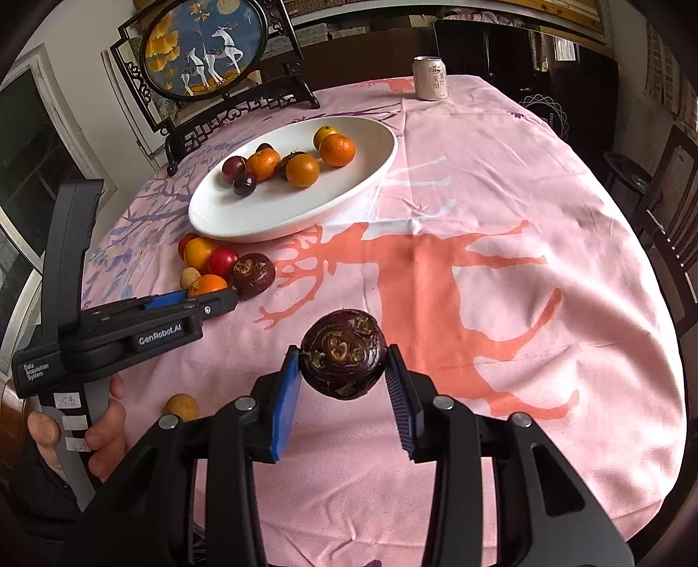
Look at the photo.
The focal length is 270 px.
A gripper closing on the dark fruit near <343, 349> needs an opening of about 4 cm.
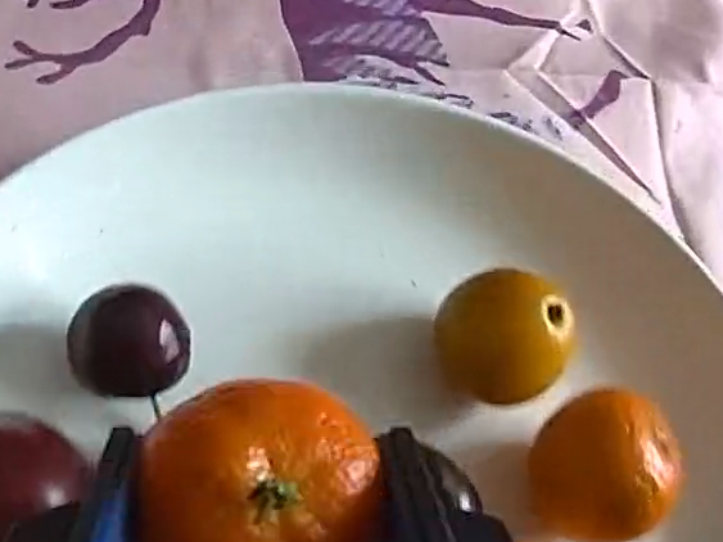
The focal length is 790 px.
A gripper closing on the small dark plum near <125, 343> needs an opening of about 3 cm.
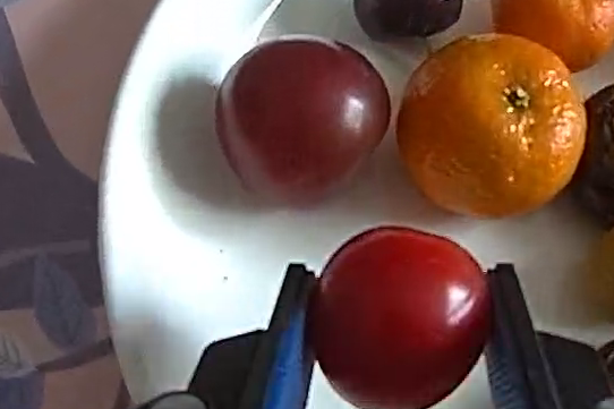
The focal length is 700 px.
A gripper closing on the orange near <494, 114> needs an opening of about 4 cm.
